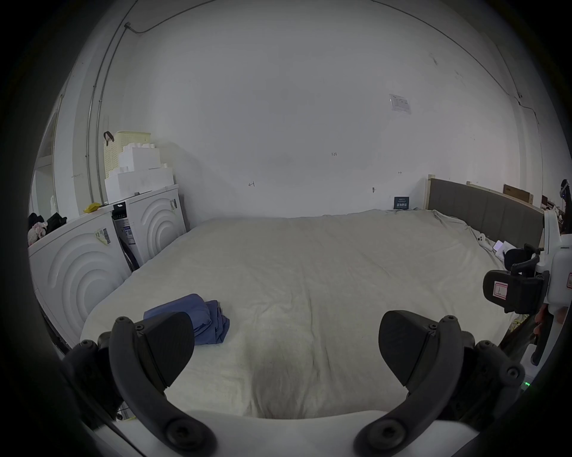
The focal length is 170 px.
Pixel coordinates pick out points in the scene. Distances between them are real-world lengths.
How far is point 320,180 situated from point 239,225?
69.1 centimetres

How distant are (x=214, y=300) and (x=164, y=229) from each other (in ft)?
2.803

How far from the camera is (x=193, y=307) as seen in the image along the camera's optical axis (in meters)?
0.353

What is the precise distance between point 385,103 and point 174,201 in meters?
1.897

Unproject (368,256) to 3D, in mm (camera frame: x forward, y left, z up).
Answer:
(643, -339, -114)

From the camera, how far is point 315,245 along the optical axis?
0.772 meters

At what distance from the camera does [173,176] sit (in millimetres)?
1212

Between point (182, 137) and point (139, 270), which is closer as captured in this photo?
point (139, 270)

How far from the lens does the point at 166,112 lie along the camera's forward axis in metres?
1.001

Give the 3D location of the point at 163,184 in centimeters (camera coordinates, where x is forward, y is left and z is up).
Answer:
(102.9, 92.4, 33.4)

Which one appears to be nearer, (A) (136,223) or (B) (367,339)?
(B) (367,339)

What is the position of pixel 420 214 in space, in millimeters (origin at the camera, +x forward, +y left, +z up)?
(1052, -1045, 111)

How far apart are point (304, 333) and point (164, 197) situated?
1188 mm

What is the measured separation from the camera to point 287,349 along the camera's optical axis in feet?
1.025

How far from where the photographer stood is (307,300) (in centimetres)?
45.5

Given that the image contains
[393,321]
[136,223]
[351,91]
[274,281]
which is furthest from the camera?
[351,91]

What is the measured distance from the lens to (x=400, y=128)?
107.4 centimetres

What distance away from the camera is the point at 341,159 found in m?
1.191

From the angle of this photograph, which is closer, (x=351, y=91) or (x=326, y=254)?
(x=326, y=254)

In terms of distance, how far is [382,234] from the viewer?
0.825 meters

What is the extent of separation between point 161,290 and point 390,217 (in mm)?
1383

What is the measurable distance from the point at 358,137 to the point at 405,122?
540 millimetres

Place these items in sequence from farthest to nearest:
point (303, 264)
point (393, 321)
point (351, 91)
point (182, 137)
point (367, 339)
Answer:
point (182, 137), point (351, 91), point (303, 264), point (367, 339), point (393, 321)
